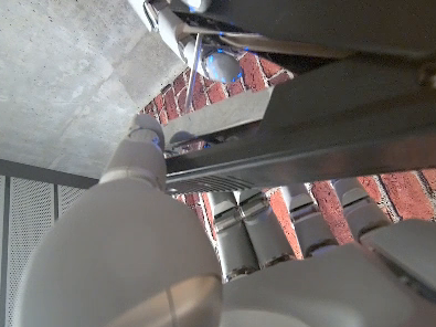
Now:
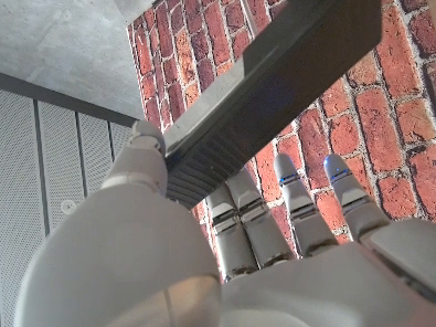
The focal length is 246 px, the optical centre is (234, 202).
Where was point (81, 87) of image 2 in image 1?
[98, 168]
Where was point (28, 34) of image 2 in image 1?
[51, 129]
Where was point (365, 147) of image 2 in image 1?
[389, 199]
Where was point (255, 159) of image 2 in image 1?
hidden
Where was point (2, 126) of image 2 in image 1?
[23, 213]
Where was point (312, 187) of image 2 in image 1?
hidden
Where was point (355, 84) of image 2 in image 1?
hidden
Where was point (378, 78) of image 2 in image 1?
hidden
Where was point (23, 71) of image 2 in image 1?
[46, 160]
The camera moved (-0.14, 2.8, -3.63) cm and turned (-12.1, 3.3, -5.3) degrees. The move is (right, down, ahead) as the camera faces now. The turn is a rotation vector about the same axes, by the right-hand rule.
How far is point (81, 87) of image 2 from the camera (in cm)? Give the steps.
In image 1: (98, 168)
Lens distortion: small, but non-square pixels can throw off triangulation
Depth by eye ≈ 132.2 cm
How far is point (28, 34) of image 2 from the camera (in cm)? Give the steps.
In image 1: (51, 129)
Lens distortion: small, but non-square pixels can throw off triangulation
Depth by eye ≈ 97.7 cm
